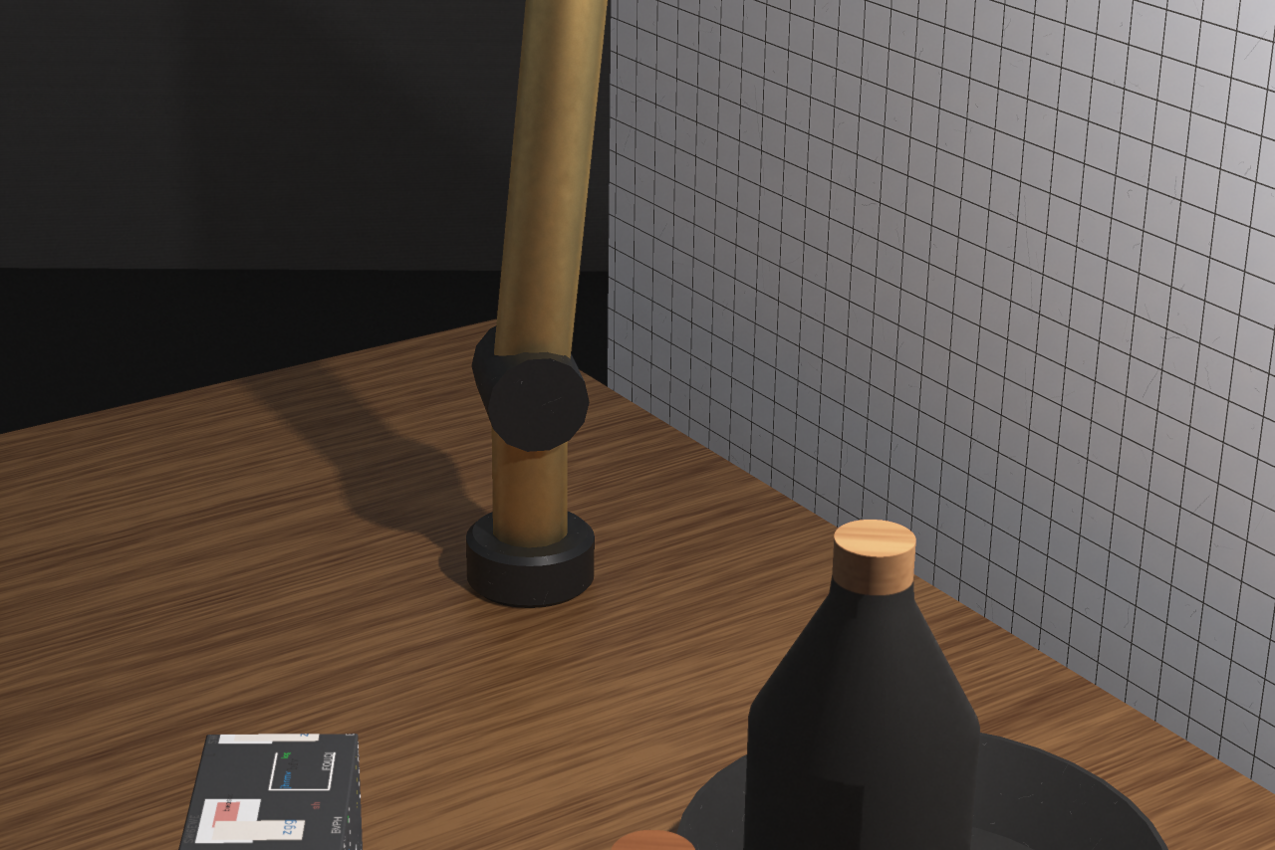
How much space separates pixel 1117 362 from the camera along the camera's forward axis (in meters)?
1.498

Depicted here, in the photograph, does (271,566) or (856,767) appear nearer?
(856,767)

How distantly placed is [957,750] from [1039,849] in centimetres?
37.2

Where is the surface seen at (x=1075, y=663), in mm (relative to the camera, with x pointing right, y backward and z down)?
(288, -1596, 157)

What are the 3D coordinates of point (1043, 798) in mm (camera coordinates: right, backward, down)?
(209, -1249, 193)

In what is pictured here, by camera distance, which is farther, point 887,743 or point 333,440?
point 333,440

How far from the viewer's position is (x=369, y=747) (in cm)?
133.5

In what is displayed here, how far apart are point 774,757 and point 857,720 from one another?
36 millimetres

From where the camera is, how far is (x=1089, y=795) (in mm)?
1233

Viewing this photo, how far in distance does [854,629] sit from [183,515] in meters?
0.799

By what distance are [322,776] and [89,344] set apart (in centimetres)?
334.8

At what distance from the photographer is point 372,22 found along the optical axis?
4361 millimetres

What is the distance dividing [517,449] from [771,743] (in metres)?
0.574

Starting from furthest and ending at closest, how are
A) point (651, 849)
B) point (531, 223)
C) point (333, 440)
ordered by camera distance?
point (333, 440)
point (531, 223)
point (651, 849)

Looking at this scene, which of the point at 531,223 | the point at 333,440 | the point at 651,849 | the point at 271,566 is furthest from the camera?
the point at 333,440

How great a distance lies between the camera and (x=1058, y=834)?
1239 millimetres

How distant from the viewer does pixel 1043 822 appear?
1247mm

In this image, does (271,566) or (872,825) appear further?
(271,566)

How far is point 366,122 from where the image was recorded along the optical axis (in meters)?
4.438

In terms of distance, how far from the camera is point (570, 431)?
1442mm

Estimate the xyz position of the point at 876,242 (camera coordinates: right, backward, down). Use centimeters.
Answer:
(16.4, -167.2, -12.6)

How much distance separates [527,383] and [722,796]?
0.308 m

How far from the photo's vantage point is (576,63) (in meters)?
1.360
